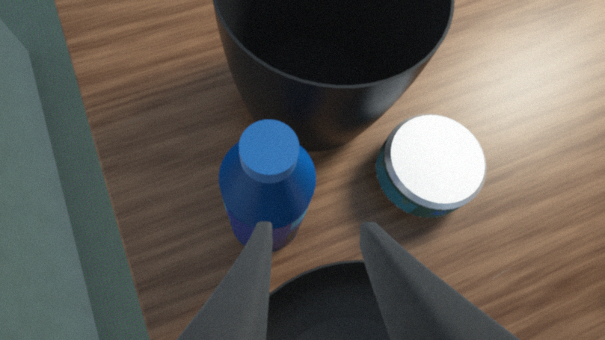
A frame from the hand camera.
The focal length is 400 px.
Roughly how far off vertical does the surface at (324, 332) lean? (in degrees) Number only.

90

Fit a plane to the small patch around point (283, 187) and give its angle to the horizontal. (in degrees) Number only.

61

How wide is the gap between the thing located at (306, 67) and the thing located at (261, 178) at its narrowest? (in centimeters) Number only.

2.3

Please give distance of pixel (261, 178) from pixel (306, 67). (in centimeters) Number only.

21.6

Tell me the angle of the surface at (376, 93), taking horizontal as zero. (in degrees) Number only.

89

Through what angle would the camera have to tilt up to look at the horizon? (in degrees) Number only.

68

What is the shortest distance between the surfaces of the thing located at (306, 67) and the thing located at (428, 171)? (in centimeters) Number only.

1.5

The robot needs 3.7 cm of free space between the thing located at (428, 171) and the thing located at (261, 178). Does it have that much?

yes

